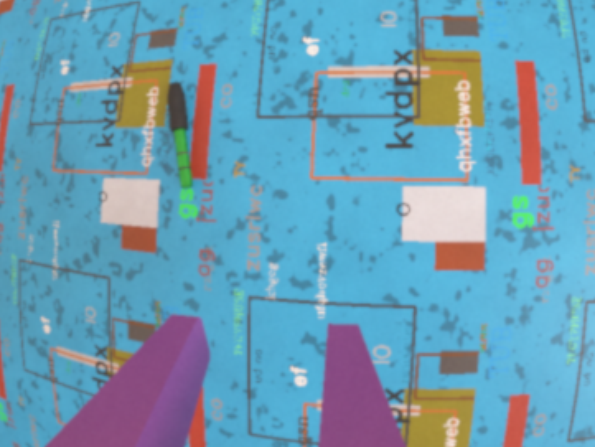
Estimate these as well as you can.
How far away from the viewer does the plug at pixel column 180, row 131 sit? I need it in cm. Digits only. 21
I want to know how far the spot at column 561, row 2 is from the camera. I need it in cm. Digits only. 17
From where this photo was taken, how far away is the spot at column 254, row 55? I need it in cm. Digits only. 21
Using depth, how far is the plug at pixel column 180, row 131 from the spot at column 254, row 55? I need it in cm. Digits only. 5
Need to know the nearer one: the spot at column 261, row 131 or the spot at column 25, row 170. spot at column 261, row 131
distance camera the spot at column 231, row 444
I need it in cm. Digits only. 21
depth from camera for the spot at column 144, row 129
I need it in cm. Digits only. 22
